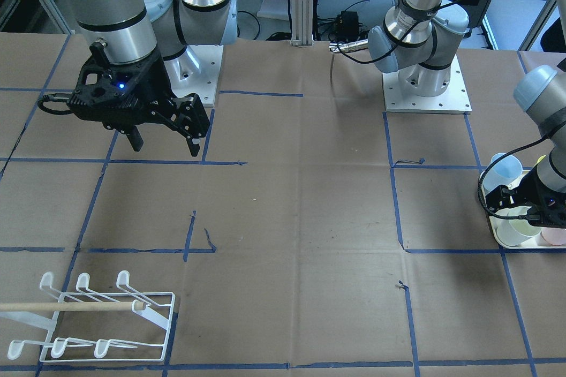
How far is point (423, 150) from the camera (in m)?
1.017
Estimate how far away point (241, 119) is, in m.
1.040
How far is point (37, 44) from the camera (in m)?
1.153
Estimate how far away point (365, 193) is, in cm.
94.0
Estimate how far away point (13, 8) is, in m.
2.389
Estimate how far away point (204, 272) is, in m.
0.823
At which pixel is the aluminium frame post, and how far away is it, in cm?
(301, 10), 108.5 cm
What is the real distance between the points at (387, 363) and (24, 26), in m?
2.992
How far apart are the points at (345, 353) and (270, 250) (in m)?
0.273
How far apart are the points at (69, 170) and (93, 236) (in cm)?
21.6
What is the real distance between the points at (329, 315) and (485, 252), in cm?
39.3
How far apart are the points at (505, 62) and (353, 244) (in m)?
0.831
